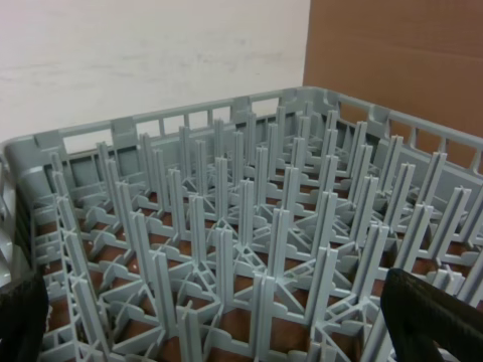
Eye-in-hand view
Does the direction the gripper faces take it within 0.04 meters of the grey dishwasher rack at (229, 231)?
1) No
2) Yes

1

After going 0.08 meters forward, am I still short of the grey dishwasher rack at (229, 231)?
1) Yes
2) No

1

